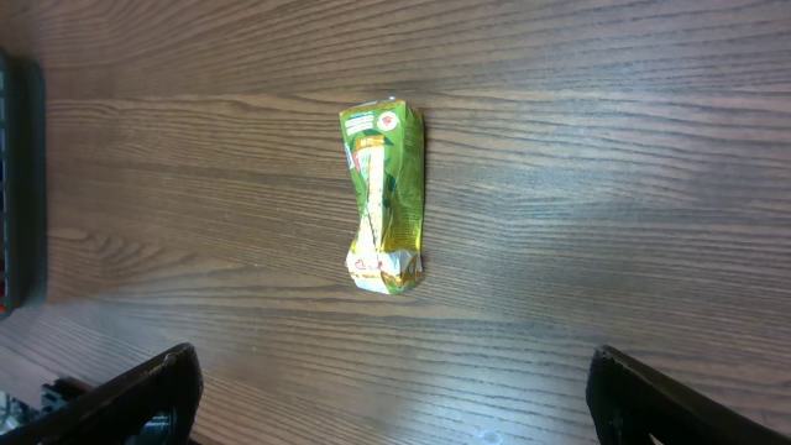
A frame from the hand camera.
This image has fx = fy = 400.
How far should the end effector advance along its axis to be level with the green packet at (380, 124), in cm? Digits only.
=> 21.1
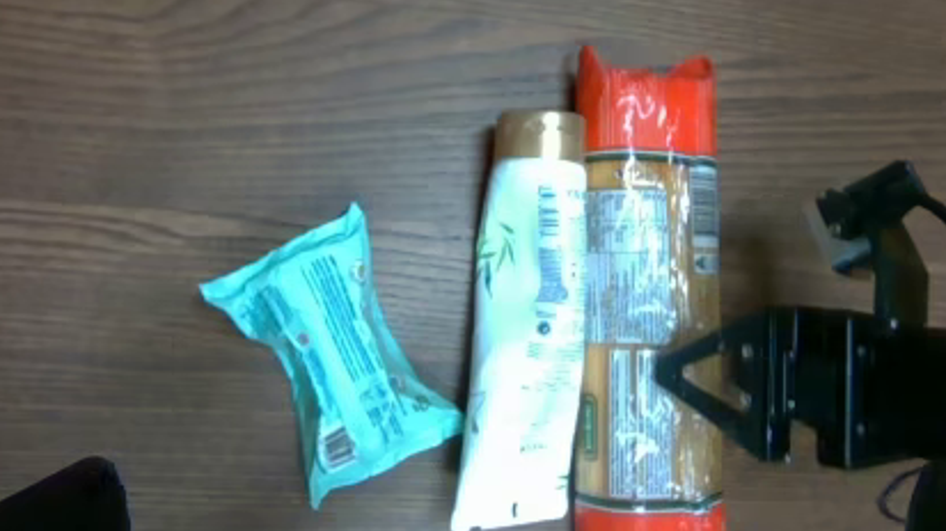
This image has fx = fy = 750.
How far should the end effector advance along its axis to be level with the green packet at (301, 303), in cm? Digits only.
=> 23.1
